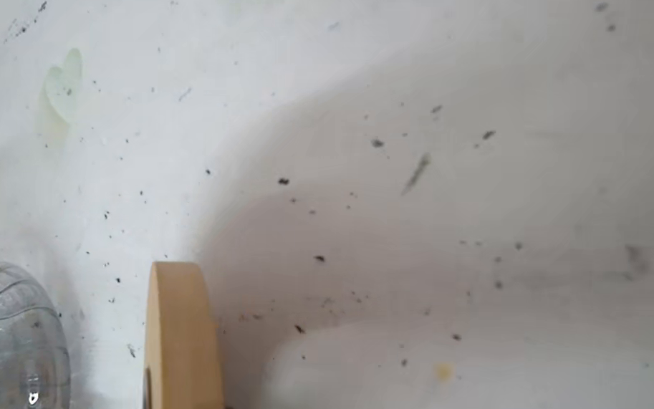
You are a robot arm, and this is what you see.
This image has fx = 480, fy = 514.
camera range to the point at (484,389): 0.133 metres
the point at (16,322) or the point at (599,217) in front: the point at (599,217)
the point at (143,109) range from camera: 0.199 metres
